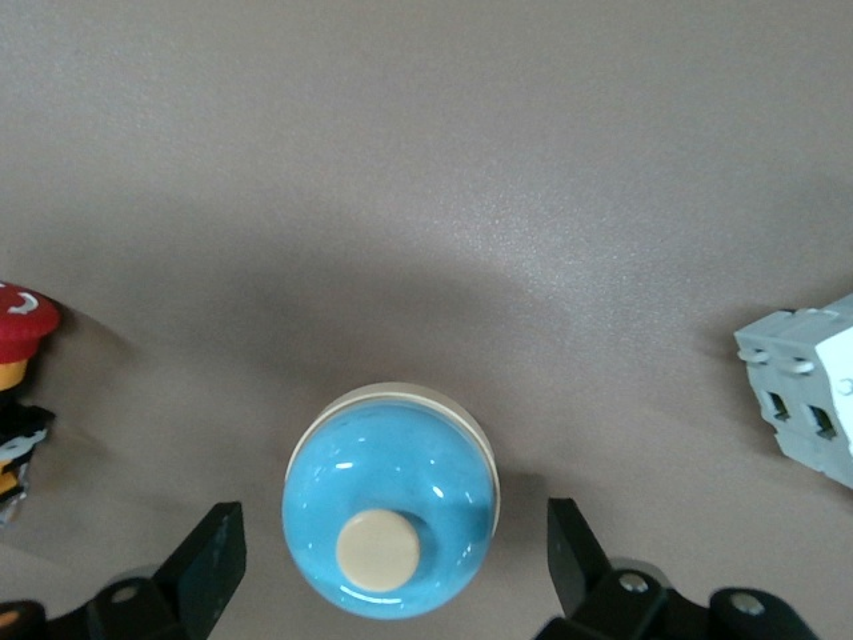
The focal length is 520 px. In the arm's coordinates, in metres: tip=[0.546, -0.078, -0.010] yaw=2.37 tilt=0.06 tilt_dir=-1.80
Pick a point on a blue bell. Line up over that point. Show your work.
Blue bell: at (389, 522)
Where the gripper would land: (395, 509)
Gap right in the image ≈ 0.002 m
Gap up in the image ≈ 0.016 m (as if seen from straight overhead; perspective puts the point's pixel below the landing spot)
Image right, in the arm's axes = (cos(yaw), sin(yaw)) = (cos(2.37), sin(2.37)) = (-0.717, 0.697)
Image up, in the arm's axes = (-sin(yaw), cos(yaw)) = (-0.697, -0.717)
Move = gap right * image right + gap up * image up = 0.002 * (-0.717, 0.697) + 0.016 * (-0.697, -0.717) = (-0.013, -0.010) m
Goal = tip + move = (0.546, -0.078) + (-0.013, -0.010) = (0.533, -0.088) m
Distance to move = sqrt((-0.013)^2 + (-0.010)^2) = 0.016 m
Lined up before moving (within 0.02 m)? 0.016 < 0.02, so yes
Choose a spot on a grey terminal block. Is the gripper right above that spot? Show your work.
Grey terminal block: at (807, 387)
Where the gripper would land: (395, 509)
Gap right in the image ≈ 0.106 m
Gap up in the image ≈ 0.045 m
Image right, in the arm's axes = (cos(yaw), sin(yaw)) = (cos(2.37), sin(2.37)) = (-0.717, 0.697)
Image up, in the arm's axes = (-sin(yaw), cos(yaw)) = (-0.697, -0.717)
Move = gap right * image right + gap up * image up = 0.106 * (-0.717, 0.697) + 0.045 * (-0.697, -0.717) = (-0.107, 0.042) m
Goal = tip + move = (0.546, -0.078) + (-0.107, 0.042) = (0.439, -0.036) m
Distance to move = sqrt((-0.107)^2 + 0.042^2) = 0.115 m
Lined up (within 0.02 m)? 0.115 >= 0.02, so no
